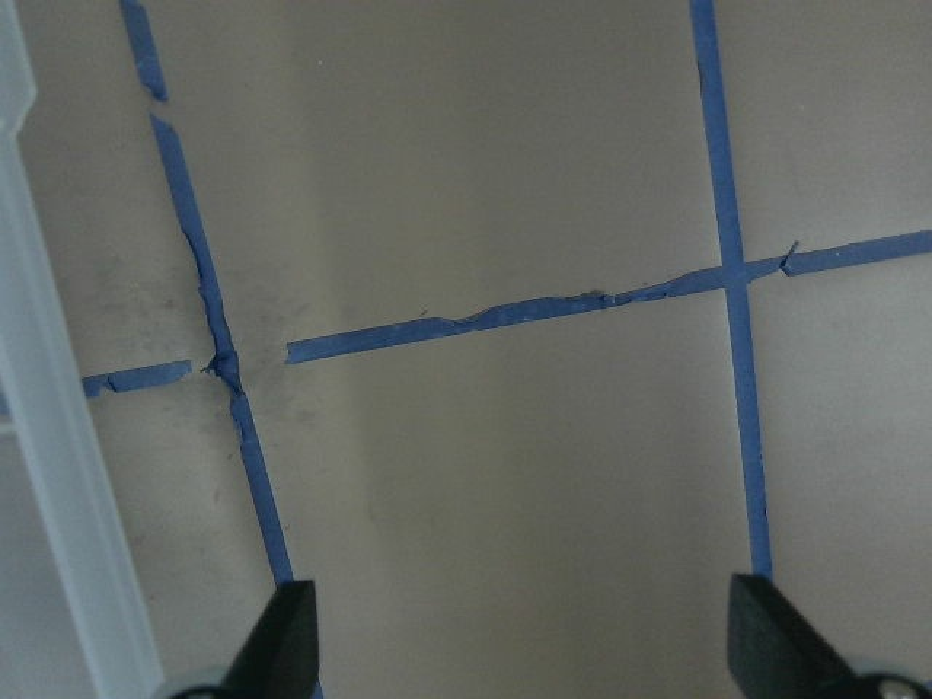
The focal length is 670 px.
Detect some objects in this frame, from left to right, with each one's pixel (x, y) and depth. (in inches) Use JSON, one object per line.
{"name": "blue tape strip", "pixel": [149, 48], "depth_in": 11.4}
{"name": "blue tape strip", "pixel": [166, 373], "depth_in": 12.5}
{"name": "blue tape strip", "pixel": [224, 363], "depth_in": 12.5}
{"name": "blue tape strip", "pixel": [415, 331], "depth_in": 12.4}
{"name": "blue tape strip", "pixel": [714, 108], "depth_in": 11.6}
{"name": "blue tape strip", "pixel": [755, 270], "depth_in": 12.2}
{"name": "blue tape strip", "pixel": [865, 252], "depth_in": 12.1}

